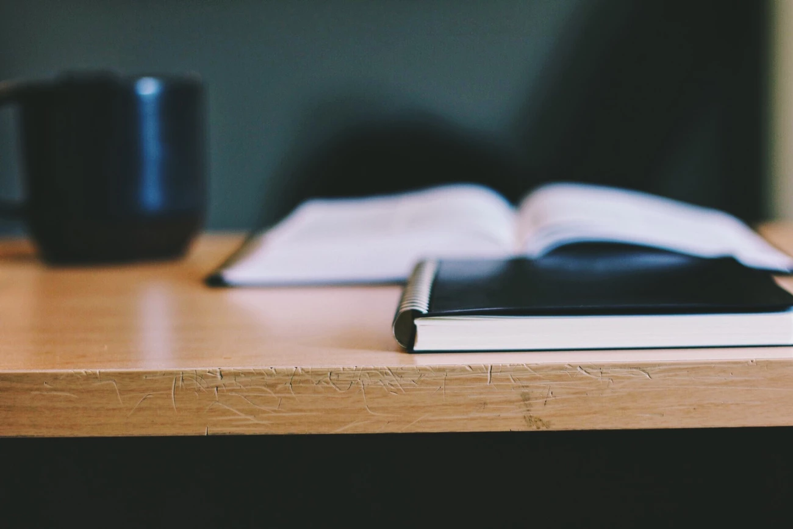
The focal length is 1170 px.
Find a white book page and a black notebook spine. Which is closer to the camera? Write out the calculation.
White book page: pixel (377, 237), depth ≈ 57.3 cm
Black notebook spine: pixel (414, 301), depth ≈ 43.7 cm
Depths: 43.7 < 57.3
Closer to the camera: black notebook spine
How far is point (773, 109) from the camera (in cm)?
75.7
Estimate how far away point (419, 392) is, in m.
0.41
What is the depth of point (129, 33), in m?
0.76
